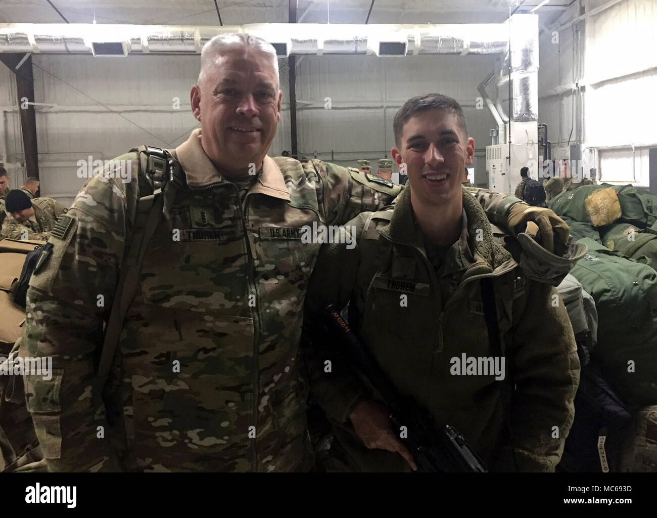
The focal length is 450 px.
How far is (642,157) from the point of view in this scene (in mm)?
7289

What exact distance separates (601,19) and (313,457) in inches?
381

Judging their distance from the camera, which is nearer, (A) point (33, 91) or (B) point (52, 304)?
(B) point (52, 304)

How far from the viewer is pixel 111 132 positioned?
375 inches

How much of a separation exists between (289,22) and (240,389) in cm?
876

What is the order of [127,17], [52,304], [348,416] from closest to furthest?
[52,304] < [348,416] < [127,17]

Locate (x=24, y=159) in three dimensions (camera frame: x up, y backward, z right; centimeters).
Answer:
(215, -965, -660)

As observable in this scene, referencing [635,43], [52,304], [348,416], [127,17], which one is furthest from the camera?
[127,17]

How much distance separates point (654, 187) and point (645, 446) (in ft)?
10.9

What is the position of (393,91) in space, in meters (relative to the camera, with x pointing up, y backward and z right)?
(3.74, -9.95, 1.46)

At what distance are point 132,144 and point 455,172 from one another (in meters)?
9.61

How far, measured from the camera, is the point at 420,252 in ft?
4.59

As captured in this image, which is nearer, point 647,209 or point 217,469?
point 217,469

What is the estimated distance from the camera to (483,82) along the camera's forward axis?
9.24m

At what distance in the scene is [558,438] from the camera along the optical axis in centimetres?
143

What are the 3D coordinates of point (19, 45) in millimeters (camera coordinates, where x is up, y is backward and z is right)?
(3412, -7113, -4930)

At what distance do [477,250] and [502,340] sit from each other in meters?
0.30

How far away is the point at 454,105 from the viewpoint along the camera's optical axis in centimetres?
143

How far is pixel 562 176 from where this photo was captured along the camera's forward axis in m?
8.67

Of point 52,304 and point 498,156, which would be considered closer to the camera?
point 52,304

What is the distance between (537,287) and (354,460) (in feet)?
2.86

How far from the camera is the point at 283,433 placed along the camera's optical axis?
1474 millimetres

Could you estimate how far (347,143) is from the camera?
33.3ft
